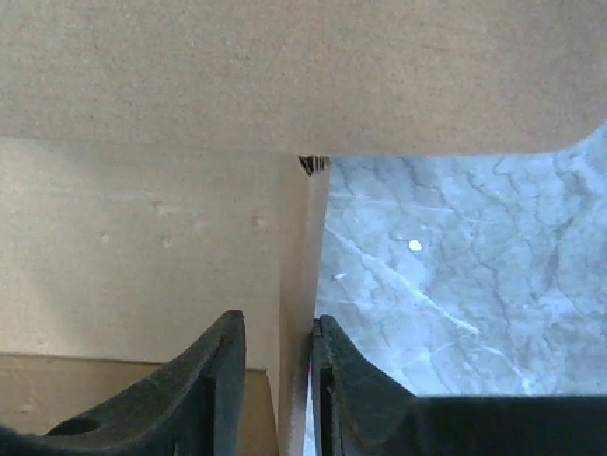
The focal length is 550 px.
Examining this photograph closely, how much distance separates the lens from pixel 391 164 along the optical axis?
16.7cm

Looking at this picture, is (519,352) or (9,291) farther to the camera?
(519,352)

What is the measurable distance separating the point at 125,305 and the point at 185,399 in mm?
108

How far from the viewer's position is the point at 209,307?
0.594 feet

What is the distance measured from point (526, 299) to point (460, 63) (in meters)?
0.132

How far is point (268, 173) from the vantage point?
0.163 m

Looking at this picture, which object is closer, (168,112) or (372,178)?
(168,112)

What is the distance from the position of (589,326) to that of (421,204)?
0.276ft

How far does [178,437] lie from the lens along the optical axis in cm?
7.3

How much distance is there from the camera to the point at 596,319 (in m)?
0.198

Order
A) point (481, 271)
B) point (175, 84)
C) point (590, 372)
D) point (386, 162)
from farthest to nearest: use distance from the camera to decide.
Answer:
point (590, 372), point (481, 271), point (386, 162), point (175, 84)

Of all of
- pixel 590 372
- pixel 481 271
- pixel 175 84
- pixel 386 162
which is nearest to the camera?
pixel 175 84

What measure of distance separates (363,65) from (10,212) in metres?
0.130

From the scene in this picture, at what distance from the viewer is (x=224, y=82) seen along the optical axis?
0.089 meters

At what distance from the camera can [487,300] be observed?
0.637 feet

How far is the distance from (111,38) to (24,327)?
0.134 metres

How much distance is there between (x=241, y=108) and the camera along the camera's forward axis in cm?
9.2

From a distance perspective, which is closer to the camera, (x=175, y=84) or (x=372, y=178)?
(x=175, y=84)

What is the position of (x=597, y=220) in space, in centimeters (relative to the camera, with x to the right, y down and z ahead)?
(9.4, -0.2, 17.6)

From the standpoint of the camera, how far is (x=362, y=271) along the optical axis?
0.617 feet

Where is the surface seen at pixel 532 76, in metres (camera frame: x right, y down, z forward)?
(0.035, -0.023, 0.084)

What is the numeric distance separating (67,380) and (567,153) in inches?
6.79

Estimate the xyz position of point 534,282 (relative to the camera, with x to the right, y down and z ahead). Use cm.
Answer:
(8.0, 1.9, 19.0)
